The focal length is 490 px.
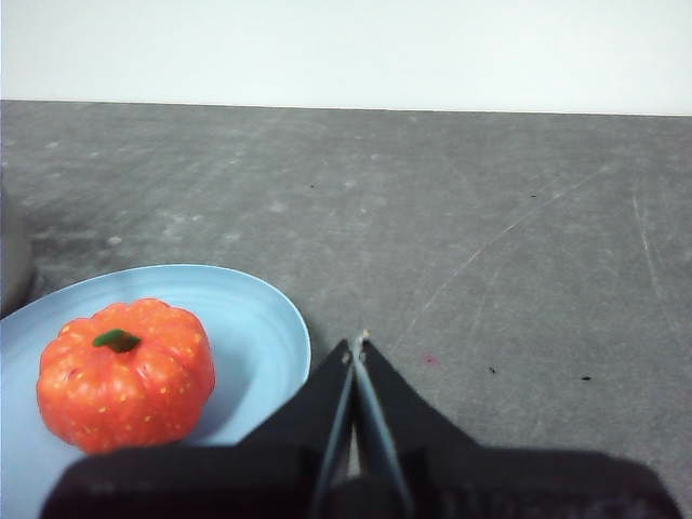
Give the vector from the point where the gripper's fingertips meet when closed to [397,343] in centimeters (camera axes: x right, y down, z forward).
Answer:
(2.8, 2.9, 17.9)

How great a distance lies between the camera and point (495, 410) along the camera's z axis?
0.267m

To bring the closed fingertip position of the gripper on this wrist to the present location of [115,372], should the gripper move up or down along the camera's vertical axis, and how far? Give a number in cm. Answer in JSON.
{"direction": "down", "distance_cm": 2.5}

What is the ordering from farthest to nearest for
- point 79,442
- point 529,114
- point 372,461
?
1. point 529,114
2. point 79,442
3. point 372,461

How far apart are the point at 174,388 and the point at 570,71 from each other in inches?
26.58

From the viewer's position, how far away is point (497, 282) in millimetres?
363

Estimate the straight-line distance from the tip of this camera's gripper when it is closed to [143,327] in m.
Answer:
0.150

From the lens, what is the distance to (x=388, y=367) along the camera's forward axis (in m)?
0.110

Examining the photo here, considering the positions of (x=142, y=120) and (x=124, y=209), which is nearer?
(x=124, y=209)

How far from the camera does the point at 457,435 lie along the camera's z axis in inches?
3.27

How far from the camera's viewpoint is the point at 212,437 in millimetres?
253

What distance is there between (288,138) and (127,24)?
13.33 inches

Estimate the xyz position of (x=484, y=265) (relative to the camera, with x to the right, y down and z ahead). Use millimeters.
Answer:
(102, 6, 383)

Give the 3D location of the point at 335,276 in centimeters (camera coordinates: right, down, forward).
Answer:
(-1.5, 1.4, 37.5)

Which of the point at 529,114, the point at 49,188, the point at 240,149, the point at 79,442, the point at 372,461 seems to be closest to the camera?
the point at 372,461

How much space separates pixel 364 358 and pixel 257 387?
7.08 inches

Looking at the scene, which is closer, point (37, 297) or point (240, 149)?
point (37, 297)

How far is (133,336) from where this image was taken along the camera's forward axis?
0.230 m

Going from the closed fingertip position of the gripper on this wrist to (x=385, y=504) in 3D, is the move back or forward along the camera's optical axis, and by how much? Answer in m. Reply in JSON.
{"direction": "back", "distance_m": 0.053}

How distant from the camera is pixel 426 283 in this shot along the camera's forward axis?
0.364 metres

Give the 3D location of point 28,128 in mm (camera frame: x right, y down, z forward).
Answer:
(-459, -183, 688)

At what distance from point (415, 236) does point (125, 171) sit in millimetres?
346

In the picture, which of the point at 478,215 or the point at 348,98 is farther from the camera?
the point at 348,98

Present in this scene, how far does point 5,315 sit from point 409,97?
0.591 metres

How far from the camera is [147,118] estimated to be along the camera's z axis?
720 millimetres

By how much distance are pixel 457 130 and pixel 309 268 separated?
0.367 metres

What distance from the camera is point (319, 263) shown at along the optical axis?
1.278 feet
